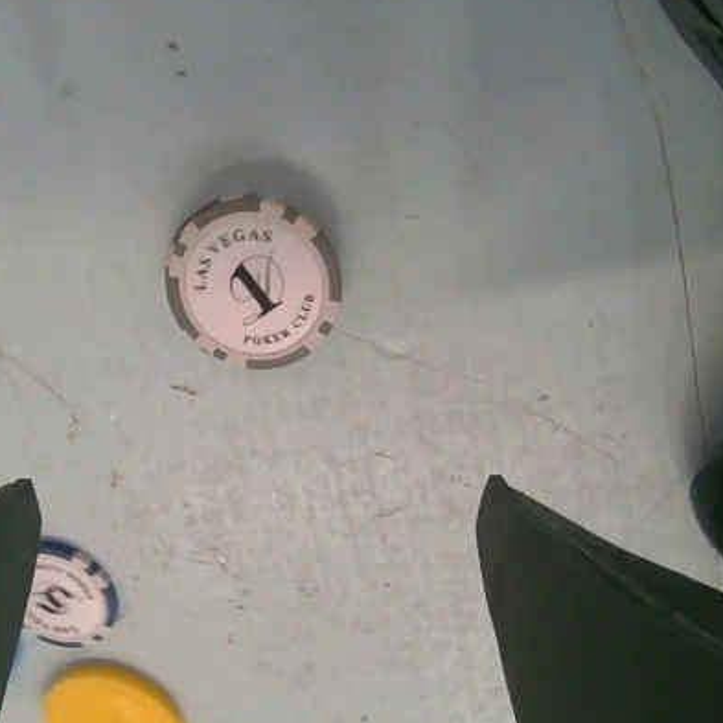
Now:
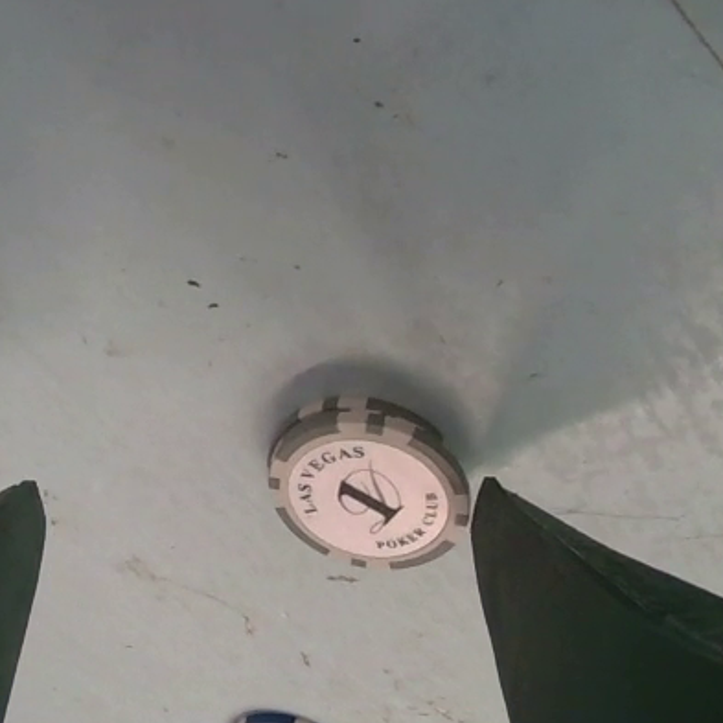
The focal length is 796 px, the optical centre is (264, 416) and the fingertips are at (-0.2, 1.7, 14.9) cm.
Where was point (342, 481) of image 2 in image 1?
[240, 263]
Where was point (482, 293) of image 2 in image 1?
[401, 130]
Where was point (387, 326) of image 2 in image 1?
[318, 140]
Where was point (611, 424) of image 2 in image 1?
[455, 277]
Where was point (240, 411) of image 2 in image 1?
[164, 183]
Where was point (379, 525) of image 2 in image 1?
[254, 317]
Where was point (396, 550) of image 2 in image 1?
[258, 348]
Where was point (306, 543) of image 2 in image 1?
[178, 325]
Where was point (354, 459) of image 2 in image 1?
[260, 242]
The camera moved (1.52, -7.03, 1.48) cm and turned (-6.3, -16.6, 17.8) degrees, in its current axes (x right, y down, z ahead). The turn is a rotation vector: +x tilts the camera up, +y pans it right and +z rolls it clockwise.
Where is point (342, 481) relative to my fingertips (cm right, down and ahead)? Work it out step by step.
Same point in image 1: (240, 263)
Lens distortion: small
Corrected for the turn = (240, 263) rotated by (6.3, 16.6, -17.8) degrees = (411, 144)
Disparity in y = 144 - 481 = -337 px
Pixels from centre = 144 - 416 = -272 px
Depth = (focal length × move down - pixels from centre × move ahead) / disparity = (796 × (-7.03) - (-272) × 1.48) / (-337) = (-5595.88 - (-402.56)) / (-337) = -5193.32 / (-337) = 15.4 cm
Right of the camera = (x - centre x) × depth / focal length = (342 - 264) × 15.4 / 796 = 1.5 cm
Down from the camera = (y - centre y) × depth / focal length = (481 - 416) × 15.4 / 796 = 1.3 cm
From the fingertips = (right, down, depth) - fingertips = (1.5, 1.3, 15.4) - (-0.2, 1.7, 14.9) = (1.7, -0.4, 0.5) cm
Is that point where the fingertips would close? maybe
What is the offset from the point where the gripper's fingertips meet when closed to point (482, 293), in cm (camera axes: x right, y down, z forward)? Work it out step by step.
Same point in image 1: (401, 130)
Lens distortion: small
Corrected for the turn = (401, 130) rotated by (6.3, 16.6, -17.8) degrees = (542, -73)
Disparity in y = -73 - 293 = -366 px
Pixels from centre = -73 - 416 = -489 px
Depth = (focal length × move down - pixels from centre × move ahead) / disparity = (796 × (-7.03) - (-489) × 1.48) / (-366) = (-5595.88 - (-723.72)) / (-366) = -4872.16 / (-366) = 13.3 cm
Right of the camera = (x - centre x) × depth / focal length = (482 - 264) × 13.3 / 796 = 3.6 cm
Down from the camera = (y - centre y) × depth / focal length = (293 - 416) × 13.3 / 796 = -2.1 cm
From the fingertips = (right, down, depth) - fingertips = (3.6, -2.1, 13.3) - (-0.2, 1.7, 14.9) = (3.8, -3.8, -1.6) cm
Is that point where the fingertips would close? no
